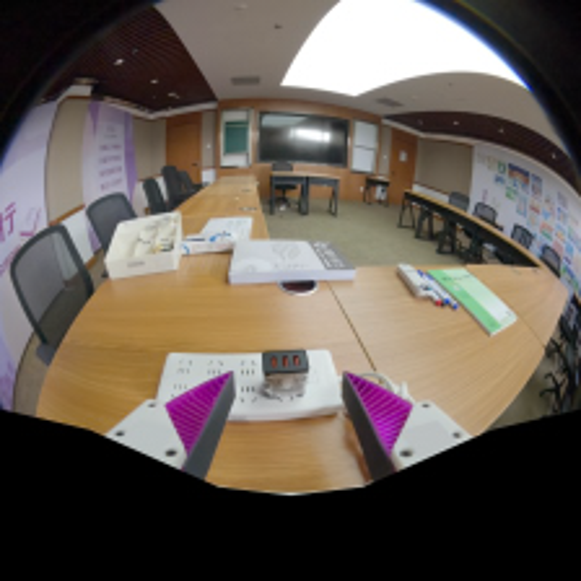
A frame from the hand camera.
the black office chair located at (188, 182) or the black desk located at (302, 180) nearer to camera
The black office chair
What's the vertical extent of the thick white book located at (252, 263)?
0.026 meters
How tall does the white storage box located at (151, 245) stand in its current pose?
0.105 meters
